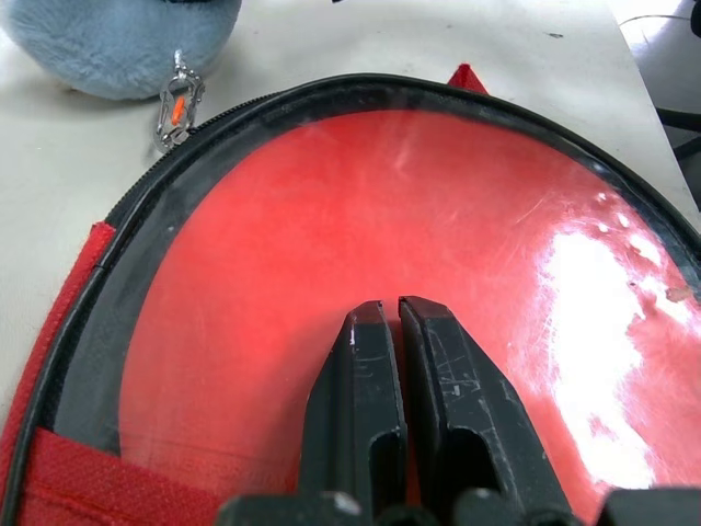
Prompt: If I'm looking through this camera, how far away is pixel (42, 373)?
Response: ~0.080 m

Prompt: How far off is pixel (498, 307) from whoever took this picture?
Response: ~0.112 m

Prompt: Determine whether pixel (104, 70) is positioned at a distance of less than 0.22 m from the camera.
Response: yep

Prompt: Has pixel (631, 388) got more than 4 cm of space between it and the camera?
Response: yep

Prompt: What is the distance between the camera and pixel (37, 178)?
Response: ~0.136 m

